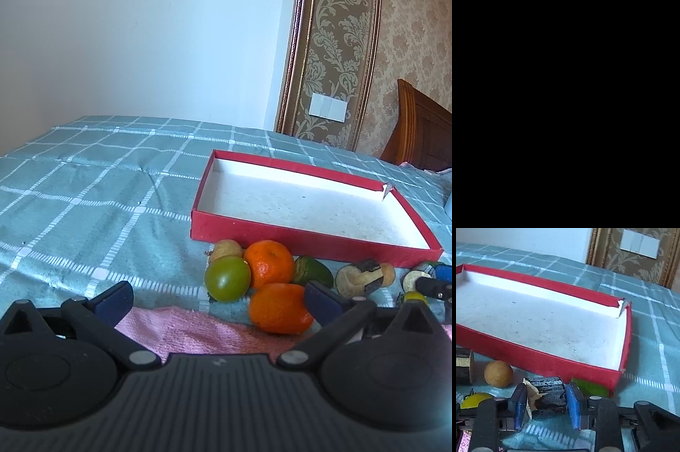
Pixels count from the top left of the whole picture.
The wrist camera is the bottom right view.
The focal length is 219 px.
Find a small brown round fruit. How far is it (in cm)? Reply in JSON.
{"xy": [498, 373], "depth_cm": 18.9}
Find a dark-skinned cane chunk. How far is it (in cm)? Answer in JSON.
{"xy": [549, 395], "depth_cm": 13.6}
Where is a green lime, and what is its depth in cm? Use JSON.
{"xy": [589, 389], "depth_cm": 19.3}
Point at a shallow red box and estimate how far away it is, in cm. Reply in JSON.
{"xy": [479, 333], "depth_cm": 21.0}
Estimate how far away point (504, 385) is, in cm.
19.4
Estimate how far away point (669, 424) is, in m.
0.071
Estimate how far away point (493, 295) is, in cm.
35.9
